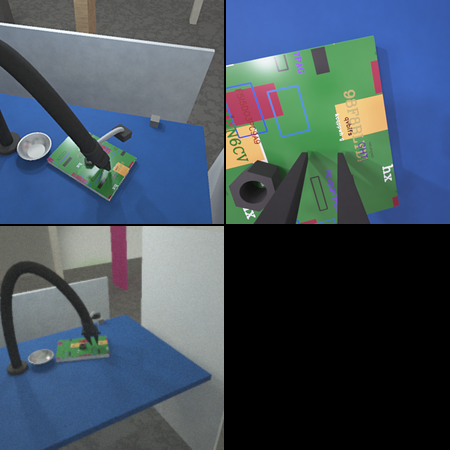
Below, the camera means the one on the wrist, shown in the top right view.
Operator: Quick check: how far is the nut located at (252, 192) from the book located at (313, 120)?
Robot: 8.1 centimetres
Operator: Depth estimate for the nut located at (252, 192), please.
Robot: 11.7 centimetres
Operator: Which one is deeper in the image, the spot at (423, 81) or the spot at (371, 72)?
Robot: the spot at (423, 81)
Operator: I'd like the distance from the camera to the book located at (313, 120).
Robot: 11.8 centimetres
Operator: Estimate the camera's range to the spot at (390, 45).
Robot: 13.3 centimetres
